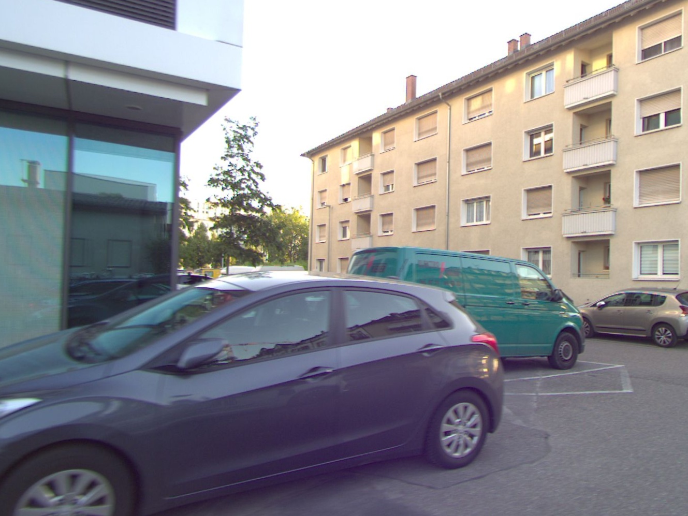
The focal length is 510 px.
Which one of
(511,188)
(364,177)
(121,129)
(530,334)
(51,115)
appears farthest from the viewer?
(364,177)

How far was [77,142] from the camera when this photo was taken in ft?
22.7

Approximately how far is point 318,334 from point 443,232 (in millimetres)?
26028

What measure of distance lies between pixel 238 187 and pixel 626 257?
16.3m

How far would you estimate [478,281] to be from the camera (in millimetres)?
8125

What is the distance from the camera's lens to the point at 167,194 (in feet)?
23.6

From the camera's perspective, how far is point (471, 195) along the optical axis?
27.2 meters

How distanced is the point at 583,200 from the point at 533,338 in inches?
646

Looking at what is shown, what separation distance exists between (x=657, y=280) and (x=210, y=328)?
64.3ft

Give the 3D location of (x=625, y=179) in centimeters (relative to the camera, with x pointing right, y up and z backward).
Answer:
(1130, 304, -1962)

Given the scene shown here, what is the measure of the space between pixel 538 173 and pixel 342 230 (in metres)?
20.6

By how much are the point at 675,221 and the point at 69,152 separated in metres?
19.2

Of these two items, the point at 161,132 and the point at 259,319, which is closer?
the point at 259,319

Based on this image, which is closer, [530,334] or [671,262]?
[530,334]

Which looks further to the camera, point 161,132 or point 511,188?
point 511,188

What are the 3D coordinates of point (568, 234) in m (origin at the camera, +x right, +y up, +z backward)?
(9.79, 1.00, -21.53)

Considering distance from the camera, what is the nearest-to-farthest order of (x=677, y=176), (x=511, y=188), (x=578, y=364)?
1. (x=578, y=364)
2. (x=677, y=176)
3. (x=511, y=188)

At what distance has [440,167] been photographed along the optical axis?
29.6 m

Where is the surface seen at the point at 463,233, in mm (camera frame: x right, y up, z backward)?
(6616, 1312, -27699)

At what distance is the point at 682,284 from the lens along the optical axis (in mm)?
17495

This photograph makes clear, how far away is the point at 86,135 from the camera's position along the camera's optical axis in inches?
269

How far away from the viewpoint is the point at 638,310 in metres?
14.5

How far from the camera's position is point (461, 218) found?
1109 inches
